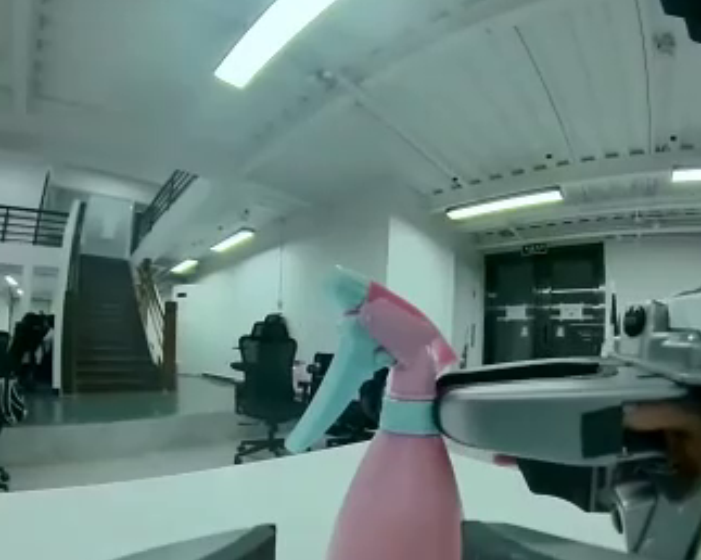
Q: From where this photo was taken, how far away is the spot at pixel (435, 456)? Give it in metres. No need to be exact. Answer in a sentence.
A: The estimated depth of the spot at pixel (435, 456) from the camera is 0.11 m.
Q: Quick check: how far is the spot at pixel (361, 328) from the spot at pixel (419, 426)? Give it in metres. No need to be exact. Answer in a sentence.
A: Measured in 3D, the distance from the spot at pixel (361, 328) to the spot at pixel (419, 426) is 0.05 m.
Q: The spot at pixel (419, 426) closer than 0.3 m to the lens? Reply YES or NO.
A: YES.
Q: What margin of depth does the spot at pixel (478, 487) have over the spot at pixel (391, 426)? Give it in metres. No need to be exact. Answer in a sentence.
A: Depth-wise, the spot at pixel (478, 487) exceeds the spot at pixel (391, 426) by 0.29 m.
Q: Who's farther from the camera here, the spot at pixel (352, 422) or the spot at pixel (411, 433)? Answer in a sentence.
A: Comparing the spot at pixel (411, 433) and the spot at pixel (352, 422), the more distant object is the spot at pixel (352, 422).
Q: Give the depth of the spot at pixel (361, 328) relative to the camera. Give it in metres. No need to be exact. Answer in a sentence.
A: The distance between the camera and the spot at pixel (361, 328) comes out to 0.13 m.
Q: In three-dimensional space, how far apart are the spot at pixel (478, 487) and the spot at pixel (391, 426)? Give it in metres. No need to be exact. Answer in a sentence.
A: The distance from the spot at pixel (478, 487) to the spot at pixel (391, 426) is 0.43 m.
